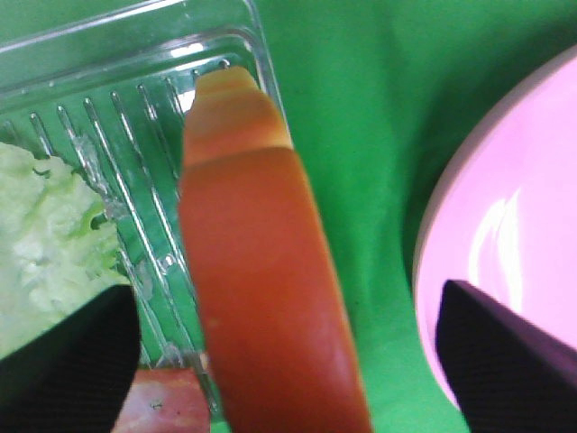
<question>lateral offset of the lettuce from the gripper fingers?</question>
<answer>Left: 9.6 cm</answer>
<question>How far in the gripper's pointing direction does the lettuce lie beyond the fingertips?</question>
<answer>7.1 cm</answer>
